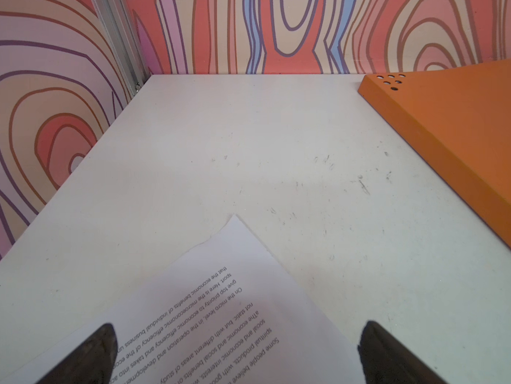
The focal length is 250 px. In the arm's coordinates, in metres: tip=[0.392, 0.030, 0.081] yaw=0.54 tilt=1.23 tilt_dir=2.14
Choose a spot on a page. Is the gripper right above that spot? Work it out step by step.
Page: pixel (230, 348)
Going straight down, the gripper lands at: (243, 379)
Offset right in the picture ~ -0.007 m
Offset up in the picture ~ 0.015 m
Picture right, in the arm's axes = (cos(yaw), sin(yaw)) = (cos(0.54), sin(0.54)) = (0.858, 0.514)
Picture up, in the arm's axes = (-sin(yaw), cos(yaw)) = (-0.514, 0.858)
Move = offset right * picture right + offset up * picture up = -0.007 * (0.858, 0.514) + 0.015 * (-0.514, 0.858) = (-0.014, 0.009) m
New position = tip + move = (0.392, 0.030) + (-0.014, 0.009) = (0.378, 0.039) m
Distance to move = sqrt((-0.014)**2 + 0.009**2) = 0.017 m
Lined up (within 0.02 m)? 0.017 < 0.02, so yes
